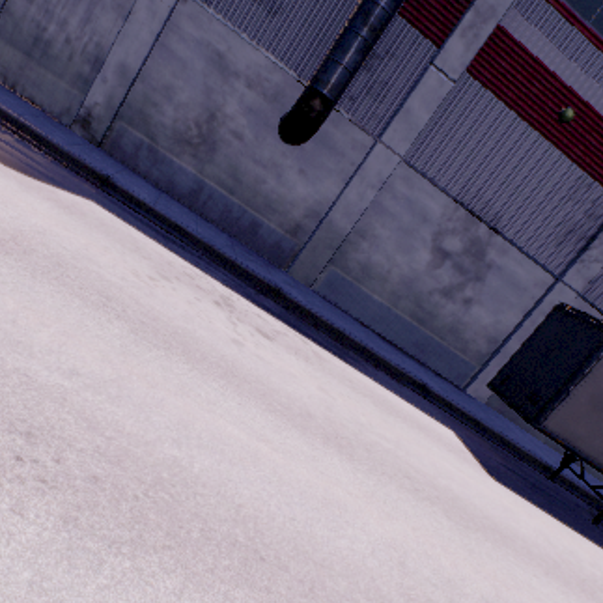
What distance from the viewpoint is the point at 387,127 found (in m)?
19.6

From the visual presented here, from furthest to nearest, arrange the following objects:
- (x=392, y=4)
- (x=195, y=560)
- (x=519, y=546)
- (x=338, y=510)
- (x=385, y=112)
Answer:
(x=385, y=112), (x=392, y=4), (x=519, y=546), (x=338, y=510), (x=195, y=560)

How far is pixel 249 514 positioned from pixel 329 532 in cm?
104

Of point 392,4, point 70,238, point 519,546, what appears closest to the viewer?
point 70,238

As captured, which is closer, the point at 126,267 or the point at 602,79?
the point at 126,267

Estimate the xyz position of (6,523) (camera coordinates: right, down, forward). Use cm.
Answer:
(-162, 122, 299)

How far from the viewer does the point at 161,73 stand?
720 inches

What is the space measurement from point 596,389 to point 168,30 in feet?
48.9

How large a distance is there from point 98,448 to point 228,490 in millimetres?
1266

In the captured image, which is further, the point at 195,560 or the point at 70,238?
the point at 70,238

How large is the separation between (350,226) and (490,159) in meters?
4.85

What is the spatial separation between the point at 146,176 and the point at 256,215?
3.67 metres

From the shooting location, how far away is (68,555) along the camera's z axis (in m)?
3.07

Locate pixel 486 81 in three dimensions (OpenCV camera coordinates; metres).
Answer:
(5.42, -6.46, 19.96)

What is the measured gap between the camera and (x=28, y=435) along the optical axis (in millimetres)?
3825

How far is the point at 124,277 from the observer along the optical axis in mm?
8727

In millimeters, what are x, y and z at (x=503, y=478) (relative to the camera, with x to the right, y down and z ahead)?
(4412, 4021, 13462)

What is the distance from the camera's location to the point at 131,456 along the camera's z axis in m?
4.43

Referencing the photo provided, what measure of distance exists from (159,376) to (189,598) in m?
3.12

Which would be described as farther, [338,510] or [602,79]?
[602,79]

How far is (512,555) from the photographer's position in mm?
8620

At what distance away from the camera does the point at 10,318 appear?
17.1 ft

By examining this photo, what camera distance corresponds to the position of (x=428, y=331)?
71.5ft
